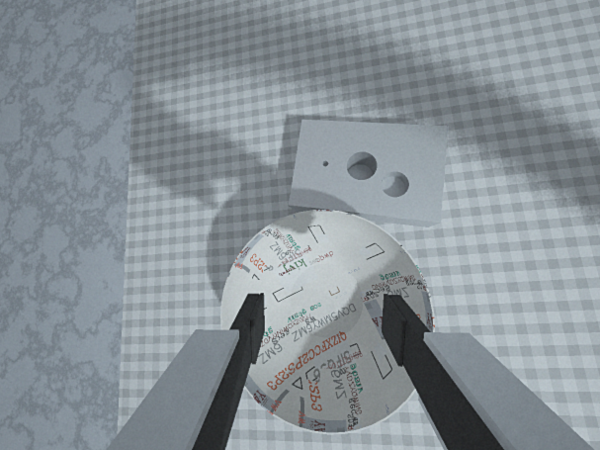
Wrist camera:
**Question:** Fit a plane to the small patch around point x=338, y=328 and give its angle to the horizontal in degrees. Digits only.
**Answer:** 0

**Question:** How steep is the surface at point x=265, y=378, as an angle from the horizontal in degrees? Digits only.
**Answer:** 67

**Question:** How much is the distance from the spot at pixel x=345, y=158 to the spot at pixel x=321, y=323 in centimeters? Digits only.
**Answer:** 17.4

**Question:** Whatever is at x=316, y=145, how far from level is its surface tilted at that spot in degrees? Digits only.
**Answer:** 0

